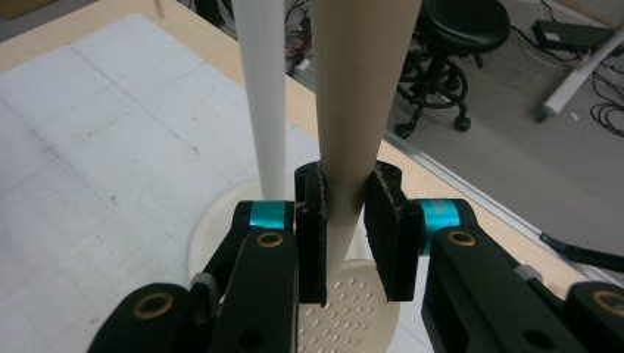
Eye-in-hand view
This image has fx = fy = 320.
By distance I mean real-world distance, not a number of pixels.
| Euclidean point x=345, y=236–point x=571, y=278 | 0.41 metres |
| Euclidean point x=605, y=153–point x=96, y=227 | 1.75 metres |
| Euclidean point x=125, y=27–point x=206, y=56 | 0.15 metres |
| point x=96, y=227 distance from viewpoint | 0.38 metres |
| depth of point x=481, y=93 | 1.44 metres |
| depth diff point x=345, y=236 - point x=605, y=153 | -1.17 metres |
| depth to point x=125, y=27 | 0.55 metres |
